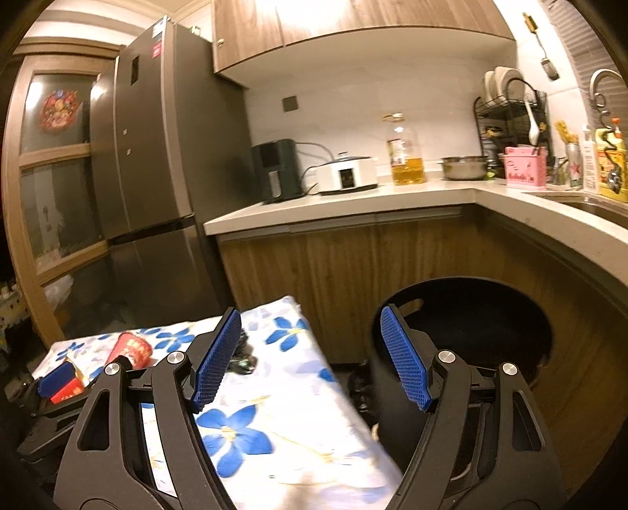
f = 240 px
Relative to the camera, the spot at (439, 178) sits at a depth of 110.7 cm.
From the lens, the spot at (403, 236) is about 73.9 cm away.
The spot at (132, 320) lies at roughly 110.8 cm from the camera.
